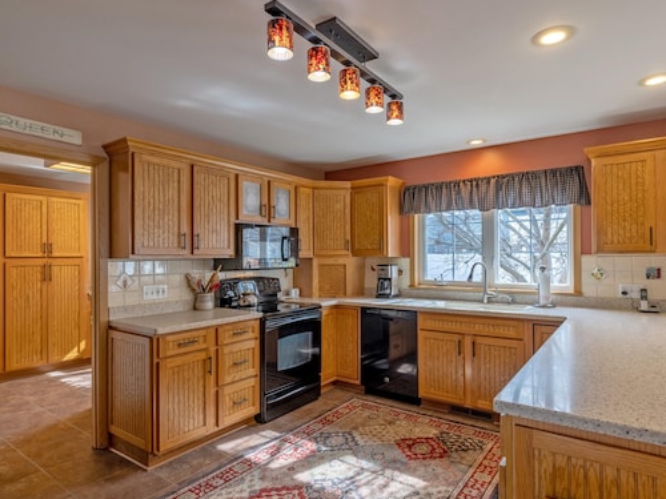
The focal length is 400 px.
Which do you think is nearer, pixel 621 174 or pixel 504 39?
pixel 504 39

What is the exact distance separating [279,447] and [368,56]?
100 inches

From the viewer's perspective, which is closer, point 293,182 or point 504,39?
point 504,39

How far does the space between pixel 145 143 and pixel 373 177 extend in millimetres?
2492

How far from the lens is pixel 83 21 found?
5.95 ft

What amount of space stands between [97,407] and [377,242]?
2794 mm

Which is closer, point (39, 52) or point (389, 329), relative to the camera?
point (39, 52)

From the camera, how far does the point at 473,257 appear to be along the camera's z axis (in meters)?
3.98

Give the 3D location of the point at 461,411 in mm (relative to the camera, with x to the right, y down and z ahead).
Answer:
(1098, 1390, 3373)

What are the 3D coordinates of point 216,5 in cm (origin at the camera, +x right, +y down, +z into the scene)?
(-49, -103, 171)

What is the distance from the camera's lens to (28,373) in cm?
451

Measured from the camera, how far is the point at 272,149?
13.0 feet

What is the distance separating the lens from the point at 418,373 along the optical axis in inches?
138

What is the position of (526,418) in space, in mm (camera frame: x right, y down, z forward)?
(585, 512, 1191)

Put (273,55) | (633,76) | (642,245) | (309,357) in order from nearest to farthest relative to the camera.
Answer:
(273,55) < (633,76) < (642,245) < (309,357)

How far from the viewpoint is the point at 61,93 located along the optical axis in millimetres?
2545

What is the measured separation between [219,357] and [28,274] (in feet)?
10.1

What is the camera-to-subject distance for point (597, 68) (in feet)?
7.39

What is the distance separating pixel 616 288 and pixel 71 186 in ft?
19.6

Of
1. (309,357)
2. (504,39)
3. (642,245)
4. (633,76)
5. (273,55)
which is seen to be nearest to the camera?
(273,55)

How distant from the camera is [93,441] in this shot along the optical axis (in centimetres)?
284

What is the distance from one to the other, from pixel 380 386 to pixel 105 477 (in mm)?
2276

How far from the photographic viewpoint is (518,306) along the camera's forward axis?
3.39m
